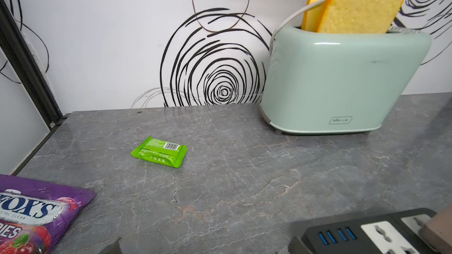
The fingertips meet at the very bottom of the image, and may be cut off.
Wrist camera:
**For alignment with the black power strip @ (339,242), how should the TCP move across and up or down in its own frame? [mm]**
right by 132; down by 67

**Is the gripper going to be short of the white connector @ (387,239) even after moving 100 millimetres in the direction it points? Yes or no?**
No

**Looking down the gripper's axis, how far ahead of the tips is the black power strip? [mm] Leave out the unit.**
56

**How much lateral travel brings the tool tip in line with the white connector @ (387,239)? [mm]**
right by 183

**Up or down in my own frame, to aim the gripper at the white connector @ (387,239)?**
down

